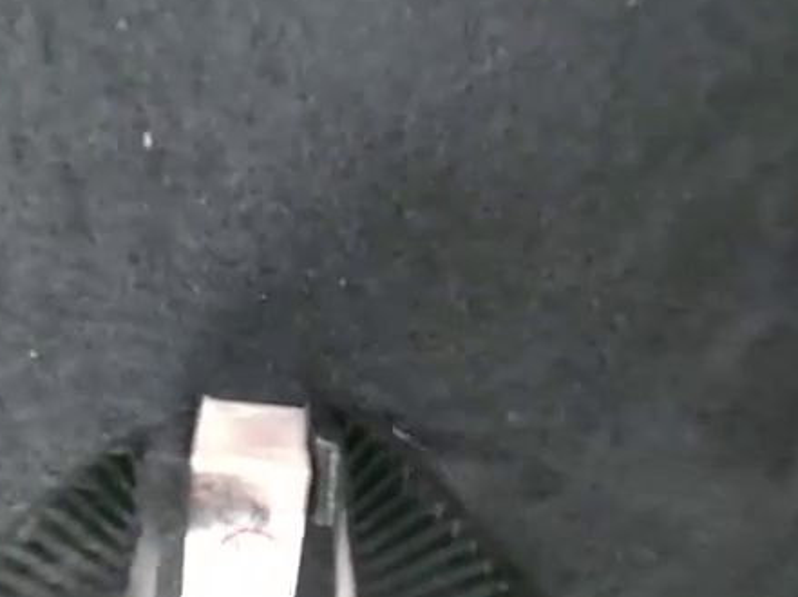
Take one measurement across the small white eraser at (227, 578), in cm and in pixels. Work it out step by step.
Physical span ≈ 1.7 cm
Opposite edges: (181, 574), (298, 584)
Apparent span = √((298 - 181)² + (584 - 574)²) = 117 px
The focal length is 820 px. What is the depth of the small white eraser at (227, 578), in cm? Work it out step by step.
Distance from the camera = focal length · physical span / apparent span = 820 · 1.7 / 117 = 11.9 cm
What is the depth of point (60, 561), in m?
0.096
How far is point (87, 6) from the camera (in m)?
0.089
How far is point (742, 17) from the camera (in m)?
0.084
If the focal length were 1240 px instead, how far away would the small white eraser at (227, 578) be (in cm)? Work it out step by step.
Distance from the camera = focal length · physical span / apparent span = 1240 · 1.7 / 117 = 18.0 cm
